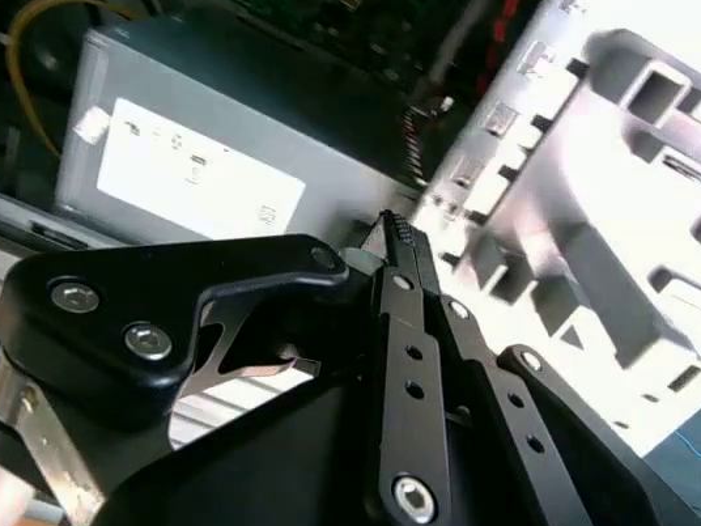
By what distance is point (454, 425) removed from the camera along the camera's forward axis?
0.306 feet

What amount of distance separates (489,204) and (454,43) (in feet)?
0.68

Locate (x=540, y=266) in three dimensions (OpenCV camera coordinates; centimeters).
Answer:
(14.7, 0.3, 39.8)

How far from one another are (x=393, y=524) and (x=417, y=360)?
40 mm

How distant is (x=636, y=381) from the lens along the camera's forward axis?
46.0cm

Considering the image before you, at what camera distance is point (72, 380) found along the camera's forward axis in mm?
72

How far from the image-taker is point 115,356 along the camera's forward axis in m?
0.07

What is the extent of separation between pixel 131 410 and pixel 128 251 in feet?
0.10

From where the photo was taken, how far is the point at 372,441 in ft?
0.23

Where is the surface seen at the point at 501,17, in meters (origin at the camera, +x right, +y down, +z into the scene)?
(0.052, -0.085, 0.180)

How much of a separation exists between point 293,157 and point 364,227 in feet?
0.14

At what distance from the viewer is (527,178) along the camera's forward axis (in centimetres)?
36.6

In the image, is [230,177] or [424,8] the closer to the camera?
[230,177]

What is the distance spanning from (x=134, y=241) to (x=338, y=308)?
0.15 m

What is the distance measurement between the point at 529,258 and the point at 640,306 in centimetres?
11.1

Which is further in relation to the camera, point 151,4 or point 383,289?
point 151,4

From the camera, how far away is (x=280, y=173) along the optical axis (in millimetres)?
215

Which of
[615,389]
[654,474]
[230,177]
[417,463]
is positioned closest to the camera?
[417,463]

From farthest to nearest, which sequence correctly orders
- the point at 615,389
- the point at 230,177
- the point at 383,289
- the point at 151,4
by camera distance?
the point at 615,389
the point at 151,4
the point at 230,177
the point at 383,289

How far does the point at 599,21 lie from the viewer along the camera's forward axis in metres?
0.32

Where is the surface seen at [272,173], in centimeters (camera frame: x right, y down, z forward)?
(-3.2, -3.7, 21.5)

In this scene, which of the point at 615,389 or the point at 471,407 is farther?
the point at 615,389

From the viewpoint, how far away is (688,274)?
15.50 inches
